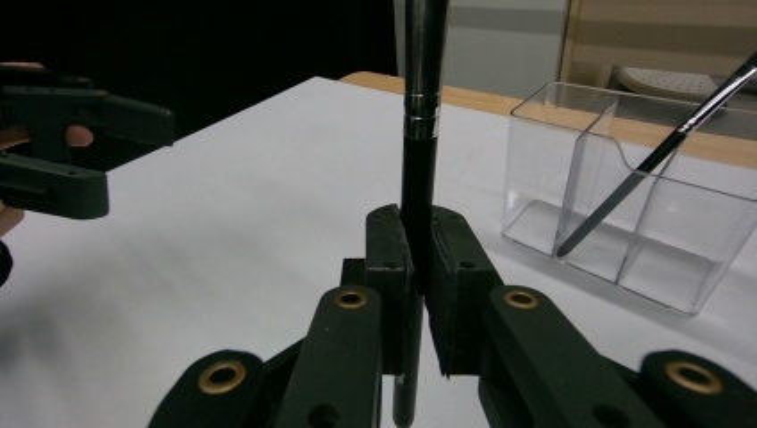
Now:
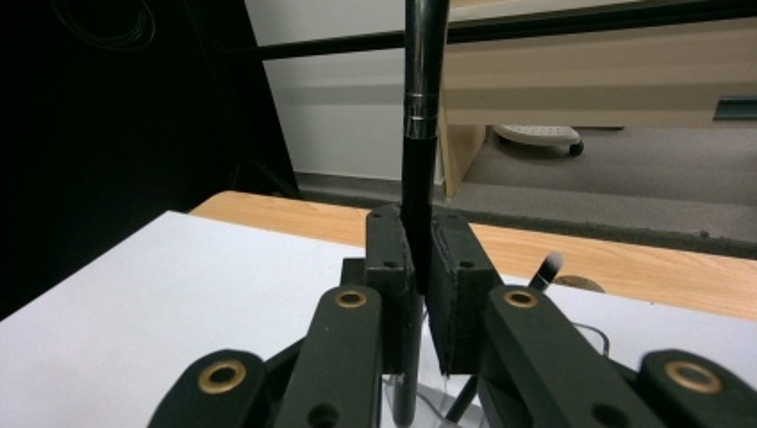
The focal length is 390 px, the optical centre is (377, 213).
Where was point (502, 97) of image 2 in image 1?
[642, 34]
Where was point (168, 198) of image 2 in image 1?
hidden
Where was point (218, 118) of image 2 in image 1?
[338, 25]
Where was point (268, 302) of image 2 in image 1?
hidden
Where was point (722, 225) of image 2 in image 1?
out of view
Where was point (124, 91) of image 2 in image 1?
out of view
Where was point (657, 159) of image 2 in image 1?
out of view
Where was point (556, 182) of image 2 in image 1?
hidden
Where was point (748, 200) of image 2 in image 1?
out of view
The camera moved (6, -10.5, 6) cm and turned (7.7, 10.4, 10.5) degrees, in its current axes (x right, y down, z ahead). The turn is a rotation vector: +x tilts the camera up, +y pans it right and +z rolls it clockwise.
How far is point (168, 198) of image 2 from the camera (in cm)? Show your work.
In image 1: hidden, so can't triangulate
Estimated depth: about 136.7 cm
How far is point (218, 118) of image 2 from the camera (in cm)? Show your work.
In image 1: (338, 25)
Lens distortion: small
Corrected for the turn = (338, 25) rotated by (-7.7, -10.4, -10.5) degrees = (240, 96)
Parallax in x = 240 - 218 = 22 px
Pixels from centre = 240 - 377 = -137 px
Depth = (focal length * move right - pixels from centre * move ahead) / parallax = (390 * 6 - (-137) * 6) / 22 = (2340 - (-822)) / 22 = 3162 / 22 = 143.7 cm
